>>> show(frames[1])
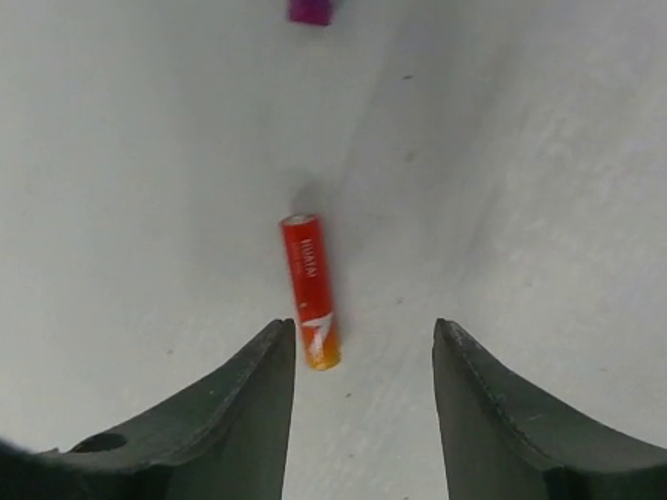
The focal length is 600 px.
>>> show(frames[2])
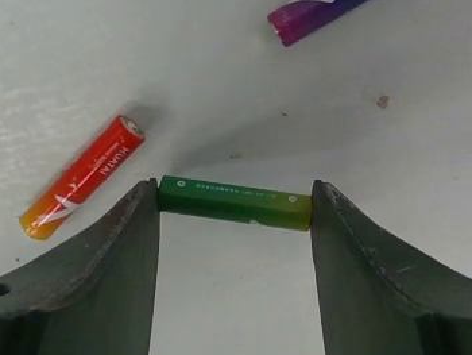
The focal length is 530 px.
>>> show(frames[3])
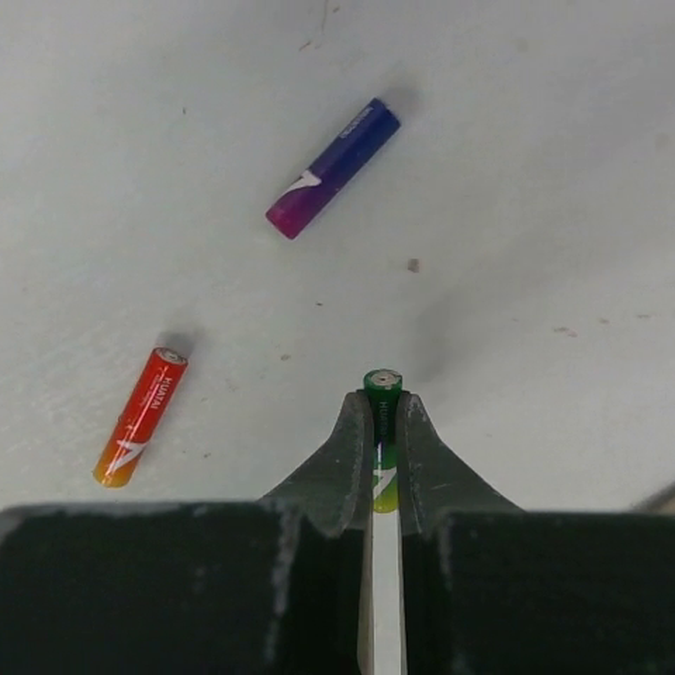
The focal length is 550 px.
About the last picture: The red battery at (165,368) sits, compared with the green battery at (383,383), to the left in the photo.
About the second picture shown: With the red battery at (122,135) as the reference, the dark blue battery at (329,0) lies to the right in the picture.
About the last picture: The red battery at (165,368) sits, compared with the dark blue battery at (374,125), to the left in the photo.
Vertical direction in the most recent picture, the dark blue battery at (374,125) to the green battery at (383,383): down.
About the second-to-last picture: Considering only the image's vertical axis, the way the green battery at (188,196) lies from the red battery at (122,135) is down.
